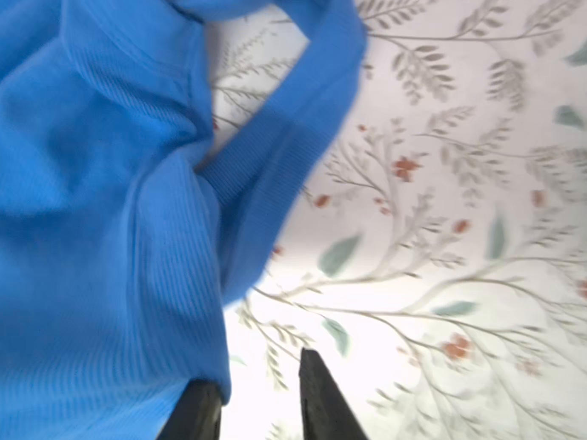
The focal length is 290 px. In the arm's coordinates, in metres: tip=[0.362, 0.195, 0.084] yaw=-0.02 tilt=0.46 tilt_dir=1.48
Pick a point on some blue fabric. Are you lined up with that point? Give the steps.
Blue fabric: pixel (33, 220)
Spot straight below the gripper: (255, 296)
Gap right in the image ≈ -0.098 m
Gap up in the image ≈ 0.043 m
Image right, in the arm's axes = (cos(yaw), sin(yaw)) = (cos(-0.02), sin(-0.02)) = (1.000, -0.020)
Image up, in the arm's axes = (-sin(yaw), cos(yaw)) = (0.020, 1.000)
Move = gap right × image right + gap up × image up = -0.098 × (1.000, -0.020) + 0.043 × (0.020, 1.000) = (-0.097, 0.045) m
Target = tip + move = (0.362, 0.195) + (-0.097, 0.045) = (0.265, 0.240) m
Distance to move = √((-0.097)² + 0.045²) = 0.107 m
Lined up (within 0.02 m)? 0.107 ≥ 0.02, so no
